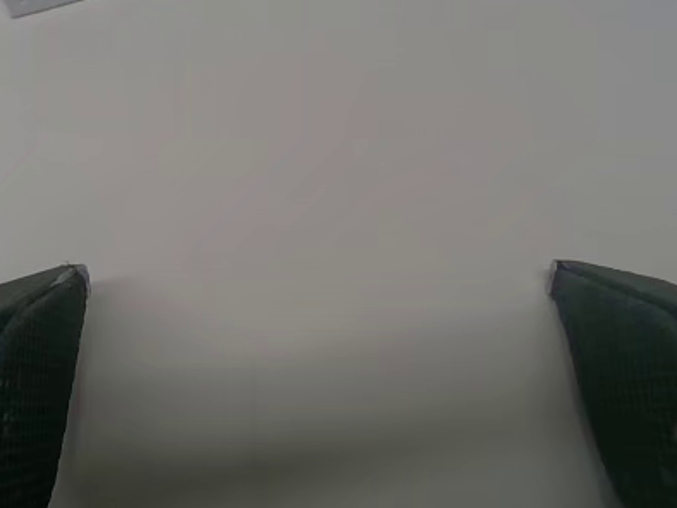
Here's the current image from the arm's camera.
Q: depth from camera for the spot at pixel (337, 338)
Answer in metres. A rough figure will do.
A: I'd say 0.10 m.
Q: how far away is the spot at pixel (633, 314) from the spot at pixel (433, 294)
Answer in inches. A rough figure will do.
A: Around 1 in.
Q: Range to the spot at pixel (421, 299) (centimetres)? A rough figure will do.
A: It's 10 cm away.
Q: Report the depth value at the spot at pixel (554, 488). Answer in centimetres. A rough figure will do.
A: Roughly 9 cm from the viewpoint.
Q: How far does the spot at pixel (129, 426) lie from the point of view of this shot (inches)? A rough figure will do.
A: 4 in or so.
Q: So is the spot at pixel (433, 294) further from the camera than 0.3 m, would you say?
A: no
